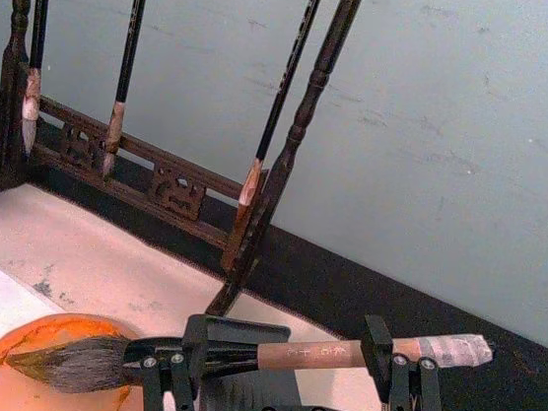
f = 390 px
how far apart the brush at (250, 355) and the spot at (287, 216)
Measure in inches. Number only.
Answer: 13.5
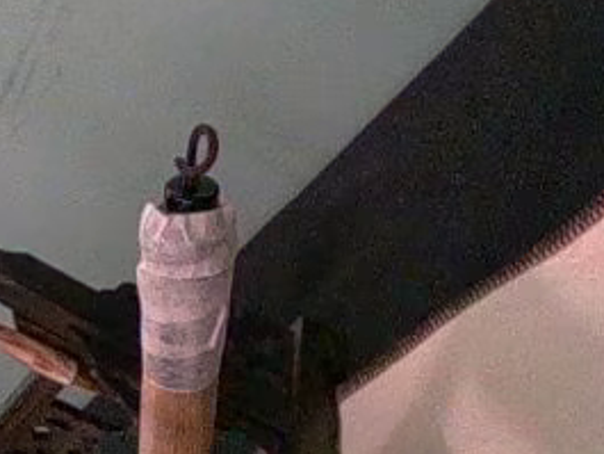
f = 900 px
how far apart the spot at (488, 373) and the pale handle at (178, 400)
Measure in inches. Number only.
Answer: 6.5
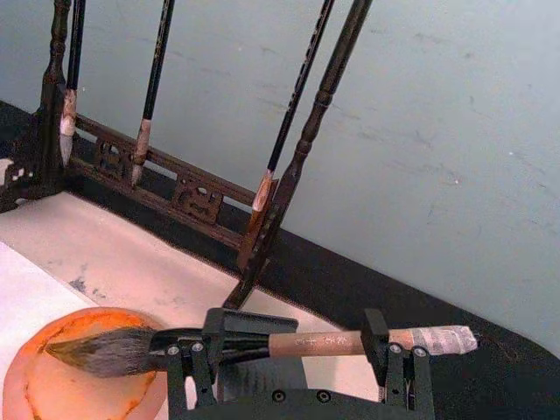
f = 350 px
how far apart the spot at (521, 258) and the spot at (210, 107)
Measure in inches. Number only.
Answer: 17.7
